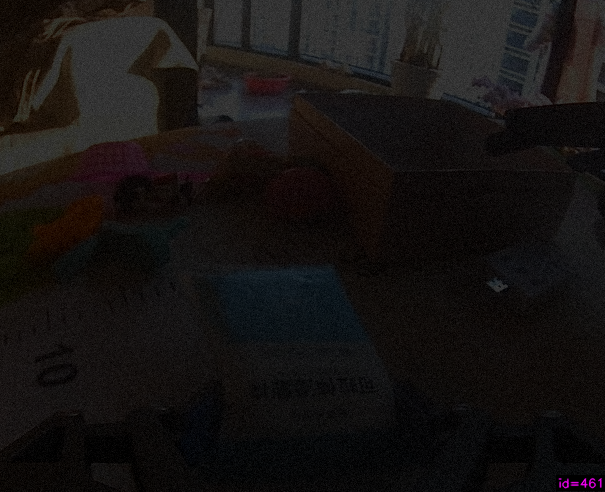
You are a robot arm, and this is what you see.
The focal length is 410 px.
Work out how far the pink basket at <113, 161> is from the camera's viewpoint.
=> Estimated at 29.7 cm.
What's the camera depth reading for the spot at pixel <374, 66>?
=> The camera is 272.6 cm from the spot at pixel <374, 66>.
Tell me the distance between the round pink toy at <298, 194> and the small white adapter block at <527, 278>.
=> Somewhere around 17.3 cm.
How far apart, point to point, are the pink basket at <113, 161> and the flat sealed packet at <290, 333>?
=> 24.5 cm
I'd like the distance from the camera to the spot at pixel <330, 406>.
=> Estimated at 10.9 cm.
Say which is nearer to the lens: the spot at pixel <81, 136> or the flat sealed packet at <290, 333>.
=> the flat sealed packet at <290, 333>
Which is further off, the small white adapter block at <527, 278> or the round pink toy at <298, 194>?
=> It's the round pink toy.
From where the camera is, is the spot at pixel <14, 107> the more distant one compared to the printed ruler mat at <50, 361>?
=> yes
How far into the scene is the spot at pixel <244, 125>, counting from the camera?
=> Around 48.1 cm.
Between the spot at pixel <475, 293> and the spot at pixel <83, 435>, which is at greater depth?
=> My answer is the spot at pixel <475, 293>.
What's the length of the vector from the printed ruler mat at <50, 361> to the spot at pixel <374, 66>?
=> About 296.1 cm apart.
